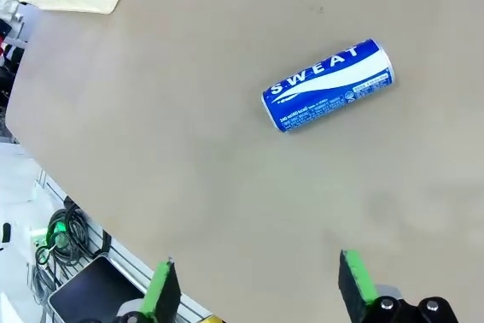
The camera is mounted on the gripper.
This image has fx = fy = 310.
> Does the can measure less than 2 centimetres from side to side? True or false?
false
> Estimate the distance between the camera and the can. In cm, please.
28.4 centimetres
